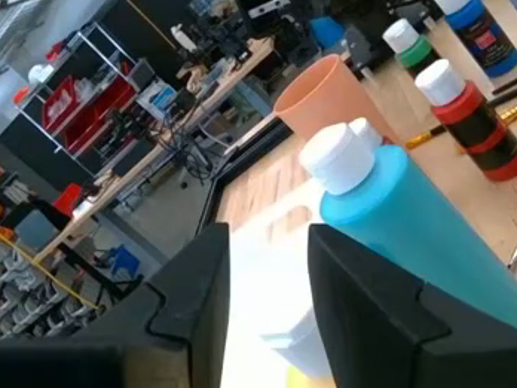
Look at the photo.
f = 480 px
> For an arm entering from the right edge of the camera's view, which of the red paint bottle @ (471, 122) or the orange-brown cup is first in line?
the red paint bottle
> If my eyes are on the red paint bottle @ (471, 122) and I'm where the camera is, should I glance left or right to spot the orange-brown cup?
left
